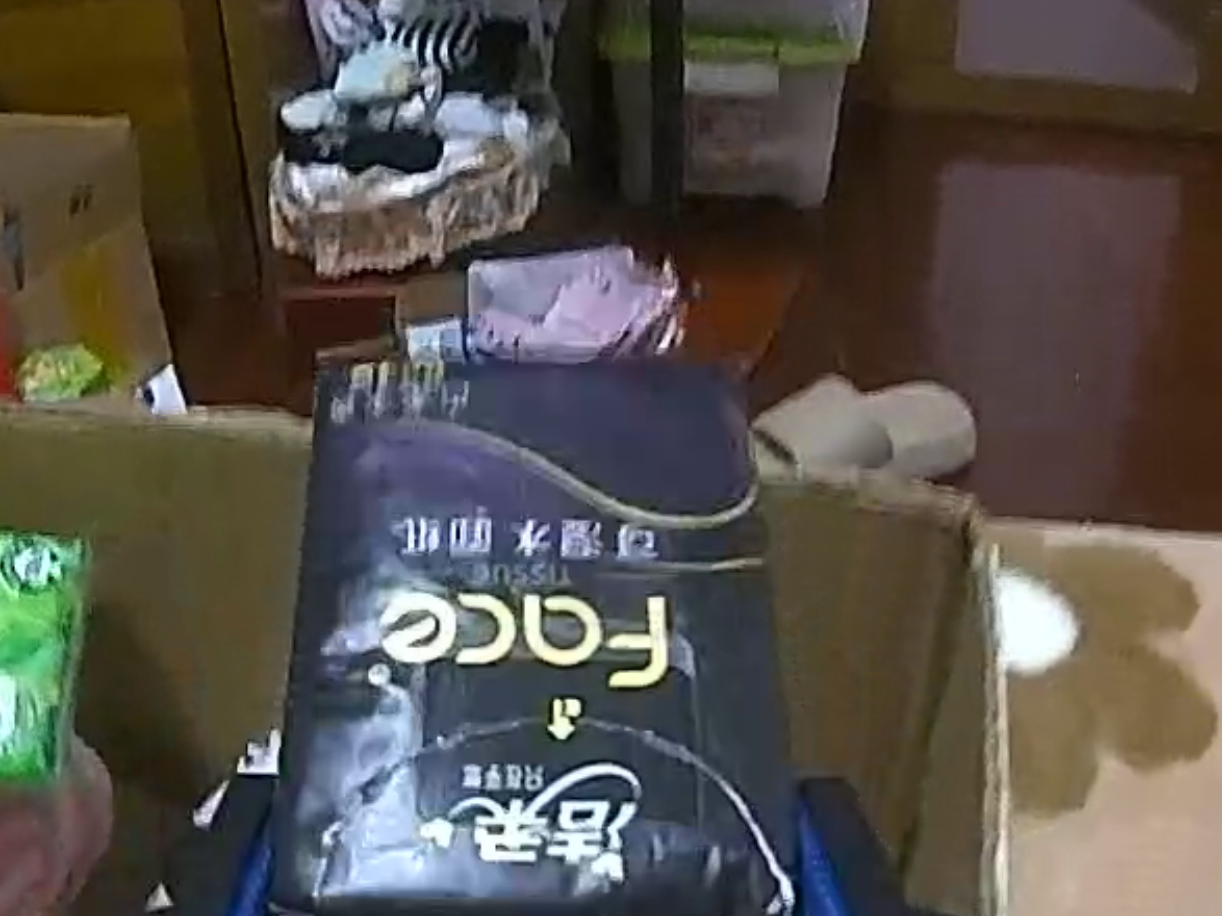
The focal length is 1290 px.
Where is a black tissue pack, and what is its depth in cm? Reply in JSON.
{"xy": [540, 775], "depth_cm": 10.6}
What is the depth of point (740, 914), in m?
0.100
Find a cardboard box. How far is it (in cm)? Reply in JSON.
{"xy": [192, 502], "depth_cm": 23.6}
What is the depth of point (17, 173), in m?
1.174
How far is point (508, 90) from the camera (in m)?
1.302
